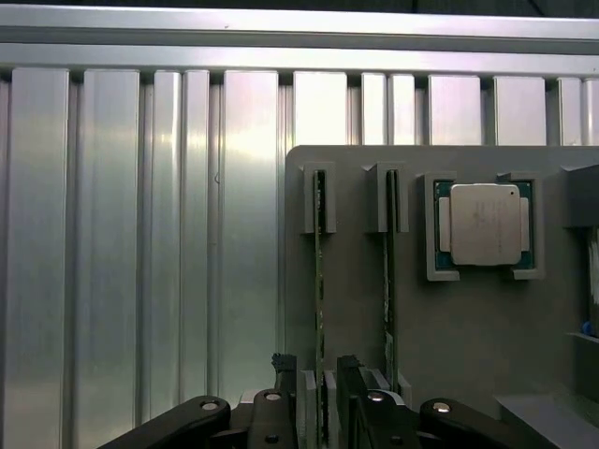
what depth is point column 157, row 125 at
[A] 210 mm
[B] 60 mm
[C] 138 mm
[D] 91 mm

[A] 210 mm

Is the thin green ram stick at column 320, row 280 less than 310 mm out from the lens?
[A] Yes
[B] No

[A] Yes

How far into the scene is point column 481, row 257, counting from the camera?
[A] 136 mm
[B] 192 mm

[B] 192 mm

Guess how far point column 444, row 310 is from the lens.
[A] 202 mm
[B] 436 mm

[A] 202 mm

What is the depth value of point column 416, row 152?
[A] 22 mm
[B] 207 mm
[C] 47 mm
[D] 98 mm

[B] 207 mm

